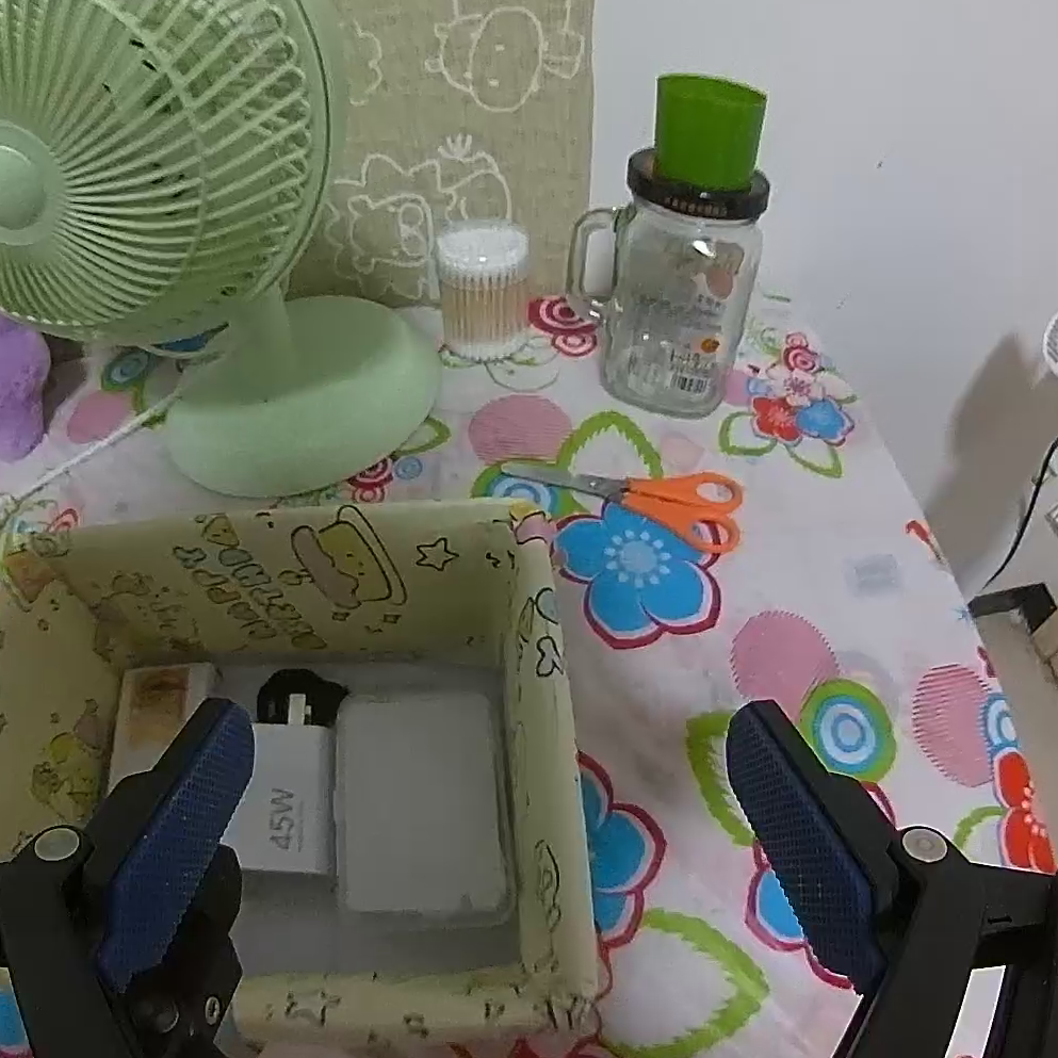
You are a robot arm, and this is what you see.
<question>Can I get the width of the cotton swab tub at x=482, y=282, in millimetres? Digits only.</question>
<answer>53</answer>
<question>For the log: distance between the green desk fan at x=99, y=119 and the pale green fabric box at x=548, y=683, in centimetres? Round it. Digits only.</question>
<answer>21</answer>
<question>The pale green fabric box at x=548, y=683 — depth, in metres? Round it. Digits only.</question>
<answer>0.17</answer>
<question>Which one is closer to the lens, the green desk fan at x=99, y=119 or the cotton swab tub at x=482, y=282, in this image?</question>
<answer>green desk fan</answer>
